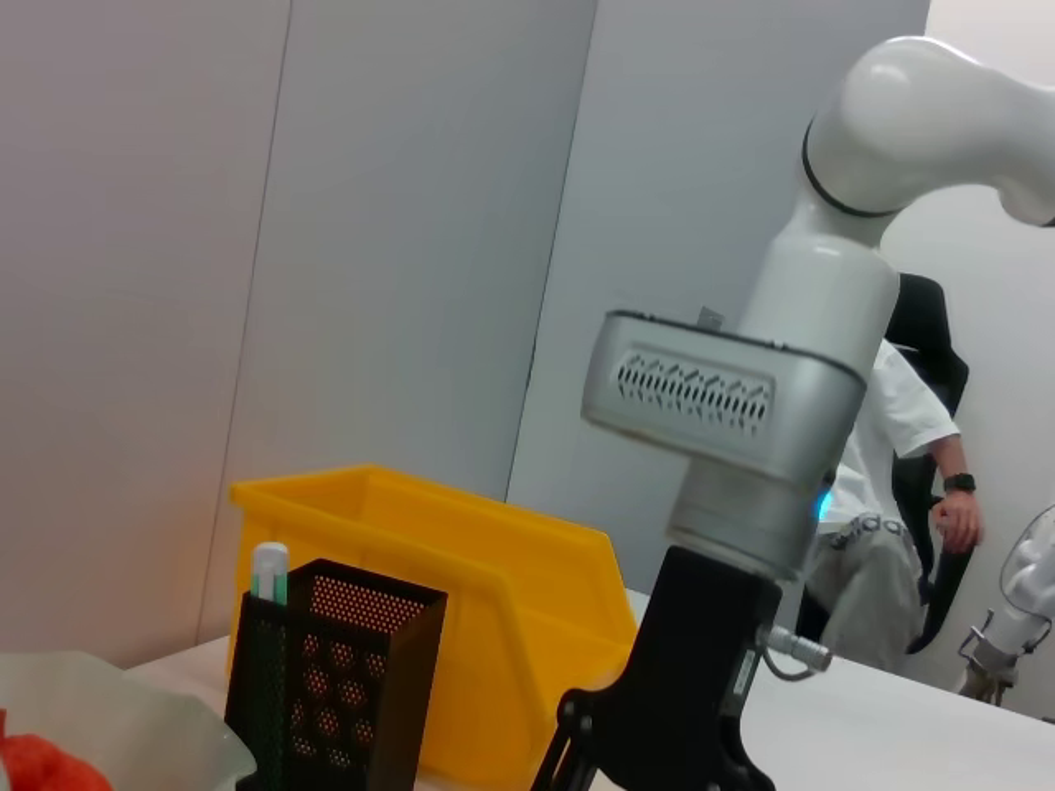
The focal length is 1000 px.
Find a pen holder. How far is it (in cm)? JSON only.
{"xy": [332, 676], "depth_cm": 42.8}
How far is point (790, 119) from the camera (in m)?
1.053
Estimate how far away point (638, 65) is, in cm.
102.4
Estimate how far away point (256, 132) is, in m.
0.601
